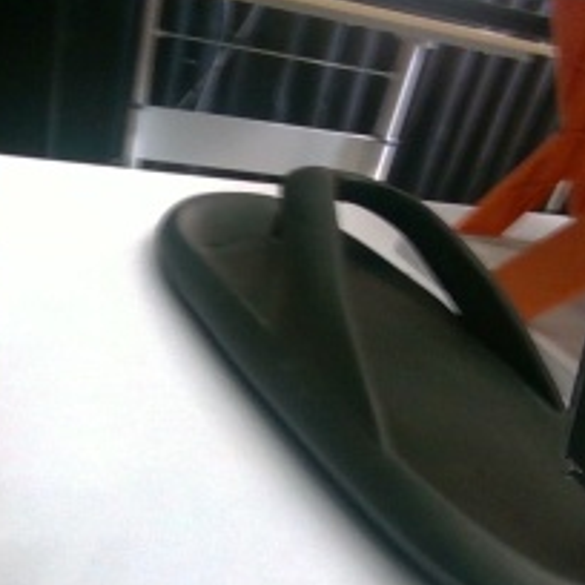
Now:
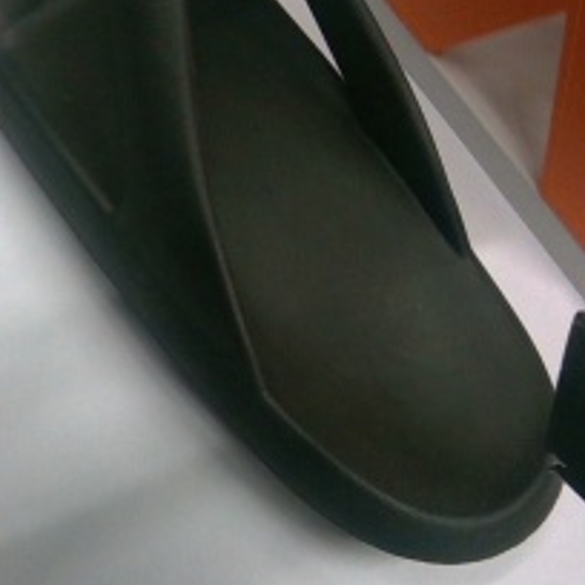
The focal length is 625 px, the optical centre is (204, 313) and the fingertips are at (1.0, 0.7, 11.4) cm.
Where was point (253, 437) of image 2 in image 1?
[374, 491]
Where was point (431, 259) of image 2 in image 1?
[536, 419]
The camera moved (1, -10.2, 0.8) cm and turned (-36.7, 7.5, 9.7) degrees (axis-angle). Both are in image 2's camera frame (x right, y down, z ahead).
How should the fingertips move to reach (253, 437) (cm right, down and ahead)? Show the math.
In image 1: (374, 491)
Lens distortion: small
Without the rotation = (374, 491) rotated by (36.7, -7.5, -9.7) degrees = (284, 52)
Parallax in y = 52 - 437 = -385 px
Pixels from centre = 52 - 313 = -261 px
Depth = (focal length * move down - pixels from centre * move ahead) / parallax = (625 * (-10.2) - (-261) * 0.8) / (-385) = (-6375 - (-208.8)) / (-385) = -6166.2 / (-385) = 16.0 cm
Right of the camera = (x - centre x) * depth / focal length = (253 - 204) * 16.0 / 625 = 1.3 cm
Down from the camera = (y - centre y) * depth / focal length = (437 - 313) * 16.0 / 625 = 3.2 cm
From the fingertips = (right, down, depth) - fingertips = (1.3, 3.2, 16.0) - (1.0, 0.7, 11.4) = (0.3, 2.5, 4.6) cm
Would closing now pinch that exact spot? no
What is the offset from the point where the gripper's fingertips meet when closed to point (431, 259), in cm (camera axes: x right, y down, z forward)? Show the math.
In image 1: (536, 419)
Lens distortion: small
Without the rotation = (536, 419) rotated by (36.7, -7.5, -9.7) degrees = (449, -57)
Parallax in y = -57 - 259 = -316 px
Pixels from centre = -57 - 313 = -370 px
Depth = (focal length * move down - pixels from centre * move ahead) / parallax = (625 * (-10.2) - (-370) * 0.8) / (-316) = (-6375 - (-296)) / (-316) = -6079 / (-316) = 19.2 cm
Right of the camera = (x - centre x) * depth / focal length = (431 - 204) * 19.2 / 625 = 7.0 cm
Down from the camera = (y - centre y) * depth / focal length = (259 - 313) * 19.2 / 625 = -1.7 cm
From the fingertips = (right, down, depth) - fingertips = (7.0, -1.7, 19.2) - (1.0, 0.7, 11.4) = (6.0, -2.4, 7.8) cm
Would closing now pinch that exact spot? no
